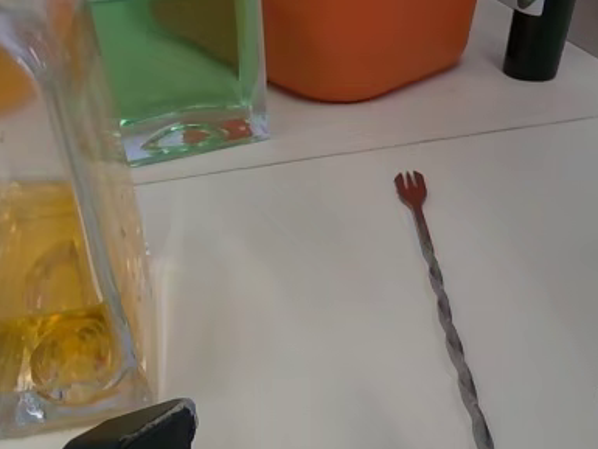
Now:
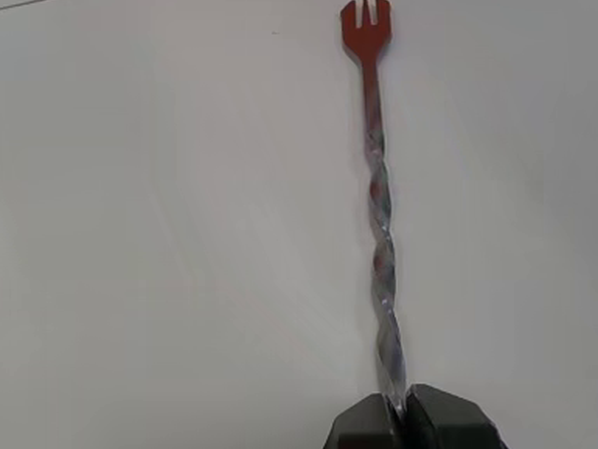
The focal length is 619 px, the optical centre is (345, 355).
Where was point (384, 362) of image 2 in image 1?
[455, 360]
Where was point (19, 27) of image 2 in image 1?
[256, 179]
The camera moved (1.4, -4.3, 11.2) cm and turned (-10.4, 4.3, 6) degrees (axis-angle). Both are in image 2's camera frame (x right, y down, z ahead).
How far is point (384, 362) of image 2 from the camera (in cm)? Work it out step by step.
Same point in image 1: (455, 360)
Lens distortion: small
Without the rotation = (455, 360) rotated by (10.4, -4.3, -6) degrees = (403, 238)
Parallax in y = 238 − 362 = -124 px
Pixels from centre = 238 − 355 = -117 px
Depth = (focal length × move down − pixels from centre × move ahead) / parallax = (619 × (-4.3) − (-117) × 11.2) / (-124) = (-2661.7 − (-1310.4)) / (-124) = -1351.3 / (-124) = 10.9 cm
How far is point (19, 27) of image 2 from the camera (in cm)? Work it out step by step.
Same point in image 1: (256, 179)
Lens distortion: too large to triangulate
Depth by eye ≈ 17.4 cm
